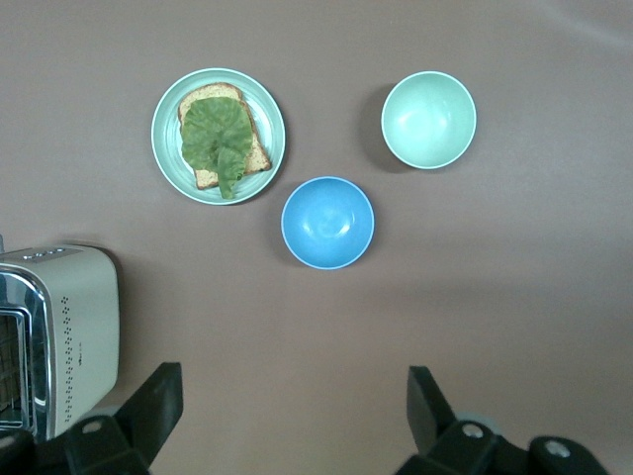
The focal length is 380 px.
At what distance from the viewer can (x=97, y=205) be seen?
60.4 cm

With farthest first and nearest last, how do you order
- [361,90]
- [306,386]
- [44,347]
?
[306,386], [361,90], [44,347]

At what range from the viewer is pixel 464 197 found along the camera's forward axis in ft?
1.996

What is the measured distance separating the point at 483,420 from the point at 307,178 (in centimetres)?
50.7

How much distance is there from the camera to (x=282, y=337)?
0.634 m

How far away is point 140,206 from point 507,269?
1.966ft

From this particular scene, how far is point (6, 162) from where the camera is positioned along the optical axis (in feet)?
1.946

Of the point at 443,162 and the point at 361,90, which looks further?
the point at 361,90

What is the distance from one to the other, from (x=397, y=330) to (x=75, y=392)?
47.3cm

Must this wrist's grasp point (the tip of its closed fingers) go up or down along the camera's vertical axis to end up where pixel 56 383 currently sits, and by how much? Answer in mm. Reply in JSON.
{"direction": "down", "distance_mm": 112}

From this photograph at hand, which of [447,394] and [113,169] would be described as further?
[447,394]

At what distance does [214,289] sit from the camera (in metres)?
0.623

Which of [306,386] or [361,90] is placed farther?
[306,386]

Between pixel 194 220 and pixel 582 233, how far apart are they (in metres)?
0.625

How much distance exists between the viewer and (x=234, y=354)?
2.089 feet

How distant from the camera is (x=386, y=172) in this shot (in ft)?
1.982

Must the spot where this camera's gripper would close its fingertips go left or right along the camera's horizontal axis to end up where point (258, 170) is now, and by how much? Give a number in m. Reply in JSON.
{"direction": "left", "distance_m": 0.082}

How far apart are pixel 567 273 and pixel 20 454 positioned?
71.5 centimetres

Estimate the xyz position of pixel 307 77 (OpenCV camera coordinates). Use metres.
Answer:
(-0.019, -0.251, 0.584)

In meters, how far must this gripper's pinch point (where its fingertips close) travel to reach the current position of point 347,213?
0.442

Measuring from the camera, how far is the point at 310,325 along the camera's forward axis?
2.074ft

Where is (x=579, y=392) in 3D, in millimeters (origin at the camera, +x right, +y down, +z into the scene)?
(442, 257, 647)

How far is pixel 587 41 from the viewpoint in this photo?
1.908ft

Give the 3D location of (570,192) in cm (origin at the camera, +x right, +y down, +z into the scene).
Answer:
(40.1, -7.9, 60.8)

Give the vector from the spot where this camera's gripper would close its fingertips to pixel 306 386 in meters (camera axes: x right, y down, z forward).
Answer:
(-0.012, 0.181, 0.480)

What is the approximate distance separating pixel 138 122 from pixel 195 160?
118 millimetres

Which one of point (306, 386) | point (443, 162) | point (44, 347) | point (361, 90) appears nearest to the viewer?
point (44, 347)
